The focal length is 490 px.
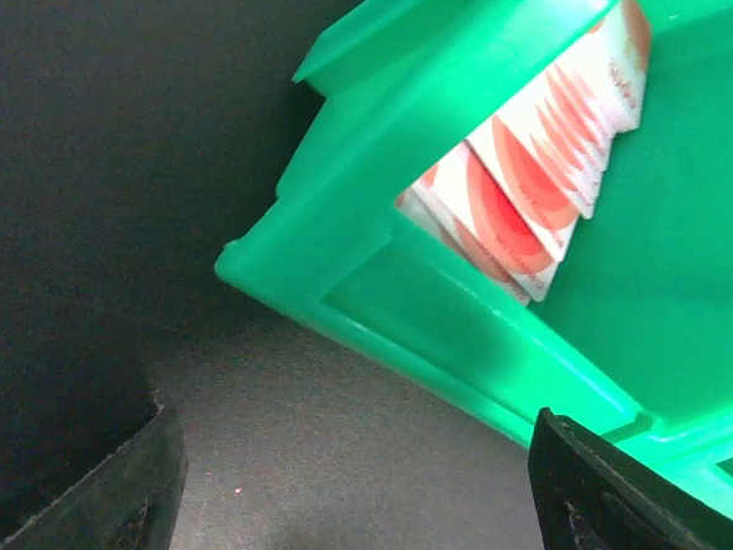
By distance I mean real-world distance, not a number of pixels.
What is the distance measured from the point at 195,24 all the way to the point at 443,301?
7.8 centimetres

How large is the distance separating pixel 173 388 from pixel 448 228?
77 millimetres

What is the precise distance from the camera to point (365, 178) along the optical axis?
0.07 metres

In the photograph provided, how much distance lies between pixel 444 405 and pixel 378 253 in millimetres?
84

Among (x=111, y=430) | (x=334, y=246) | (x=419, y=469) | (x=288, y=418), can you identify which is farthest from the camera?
(x=419, y=469)

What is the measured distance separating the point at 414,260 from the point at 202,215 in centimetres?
5.1

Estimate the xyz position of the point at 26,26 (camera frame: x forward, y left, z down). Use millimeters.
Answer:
(86, 61, -45)

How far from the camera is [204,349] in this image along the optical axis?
106mm

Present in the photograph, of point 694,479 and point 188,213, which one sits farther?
point 694,479

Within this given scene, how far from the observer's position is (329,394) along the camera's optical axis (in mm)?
124

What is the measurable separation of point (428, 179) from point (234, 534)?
0.10 m

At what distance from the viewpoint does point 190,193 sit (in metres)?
0.10

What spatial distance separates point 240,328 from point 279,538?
0.05 meters

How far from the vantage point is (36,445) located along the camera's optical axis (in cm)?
8.8

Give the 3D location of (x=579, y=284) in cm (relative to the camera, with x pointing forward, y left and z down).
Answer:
(15.5, -6.7, 0.3)

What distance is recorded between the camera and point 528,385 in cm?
10.5

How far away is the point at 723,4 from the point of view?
172 mm

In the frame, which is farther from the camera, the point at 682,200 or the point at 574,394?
the point at 682,200

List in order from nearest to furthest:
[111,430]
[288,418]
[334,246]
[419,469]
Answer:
[334,246] < [111,430] < [288,418] < [419,469]

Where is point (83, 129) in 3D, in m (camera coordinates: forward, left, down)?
(0.091, 0.054, -0.028)

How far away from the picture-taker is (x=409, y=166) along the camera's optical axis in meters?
0.07

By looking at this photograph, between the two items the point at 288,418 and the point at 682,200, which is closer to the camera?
the point at 288,418

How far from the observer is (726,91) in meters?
0.16
